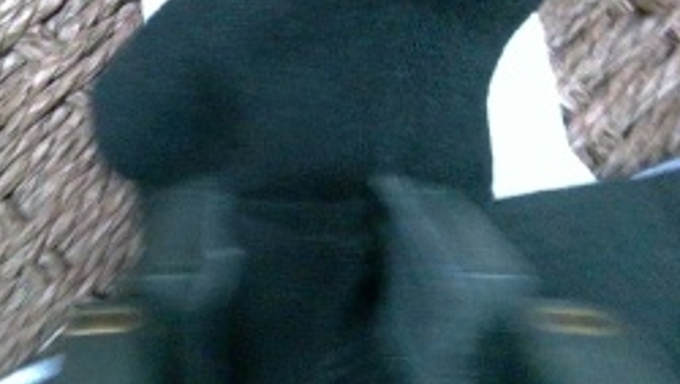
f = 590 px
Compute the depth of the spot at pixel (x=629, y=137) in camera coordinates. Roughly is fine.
14 centimeters

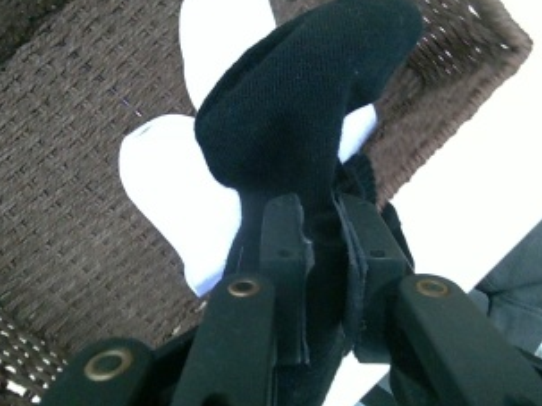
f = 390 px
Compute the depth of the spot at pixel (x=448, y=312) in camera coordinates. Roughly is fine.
6 centimeters

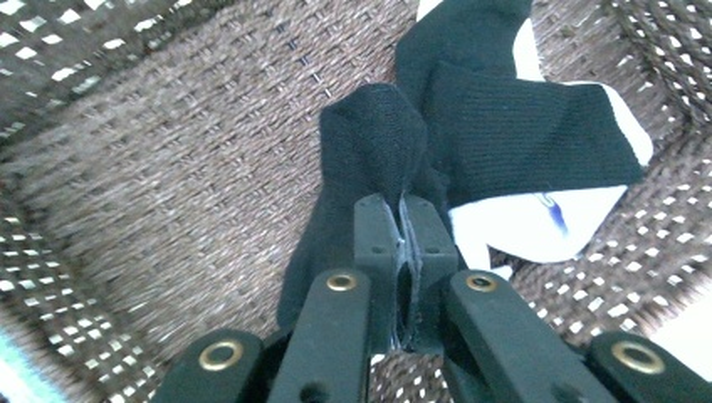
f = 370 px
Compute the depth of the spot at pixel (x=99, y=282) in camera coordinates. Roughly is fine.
22 centimeters

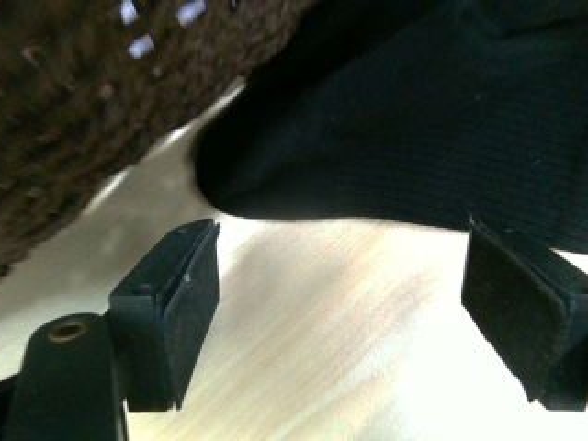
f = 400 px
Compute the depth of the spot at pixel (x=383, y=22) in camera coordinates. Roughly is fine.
12 centimeters

